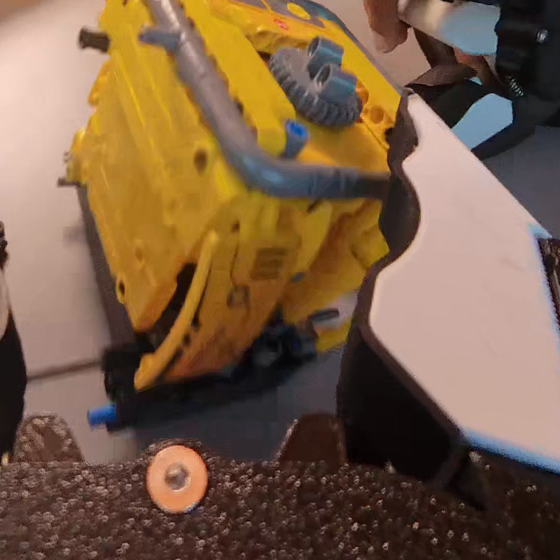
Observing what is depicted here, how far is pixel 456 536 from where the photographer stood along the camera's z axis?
0.059 meters

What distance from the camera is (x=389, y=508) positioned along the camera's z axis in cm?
6.0

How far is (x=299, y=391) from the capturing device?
8.63 inches

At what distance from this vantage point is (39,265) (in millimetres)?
206

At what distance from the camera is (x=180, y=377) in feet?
0.529

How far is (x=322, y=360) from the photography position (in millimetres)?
229

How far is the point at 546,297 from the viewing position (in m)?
0.087

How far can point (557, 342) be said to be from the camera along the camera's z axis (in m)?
0.082

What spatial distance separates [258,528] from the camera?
0.056 meters
